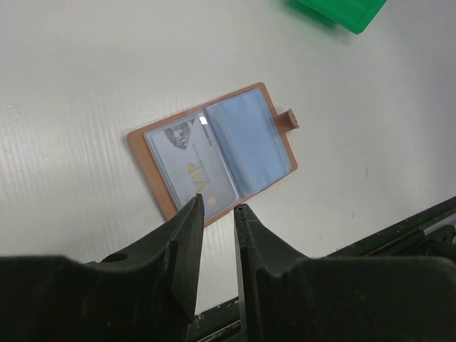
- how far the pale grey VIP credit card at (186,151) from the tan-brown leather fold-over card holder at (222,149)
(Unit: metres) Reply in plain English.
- The direct distance between the pale grey VIP credit card at (186,151) and the tan-brown leather fold-over card holder at (222,149) works out to 0.037 metres.
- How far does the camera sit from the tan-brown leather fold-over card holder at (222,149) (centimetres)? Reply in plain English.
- The tan-brown leather fold-over card holder at (222,149) sits 26.5 centimetres from the camera.
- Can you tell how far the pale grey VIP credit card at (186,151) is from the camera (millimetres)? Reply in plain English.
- The range from the camera to the pale grey VIP credit card at (186,151) is 245 millimetres.
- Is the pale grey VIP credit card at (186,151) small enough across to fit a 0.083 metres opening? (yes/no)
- yes
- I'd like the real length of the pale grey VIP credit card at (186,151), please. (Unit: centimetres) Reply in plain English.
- Physically, the pale grey VIP credit card at (186,151) is about 9.1 centimetres in length.
